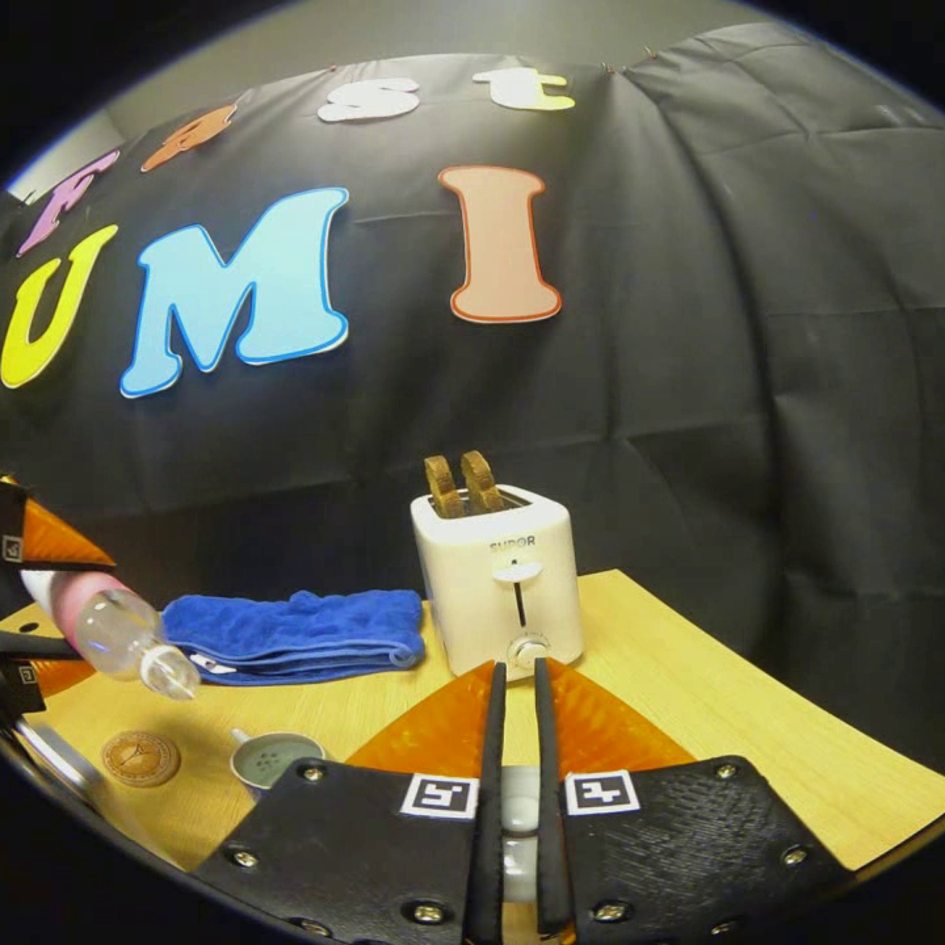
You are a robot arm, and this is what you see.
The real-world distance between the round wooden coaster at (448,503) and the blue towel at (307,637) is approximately 8.8 inches.
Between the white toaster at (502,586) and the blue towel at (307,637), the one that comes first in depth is the white toaster.
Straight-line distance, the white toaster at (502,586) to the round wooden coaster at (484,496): 4.4 inches.
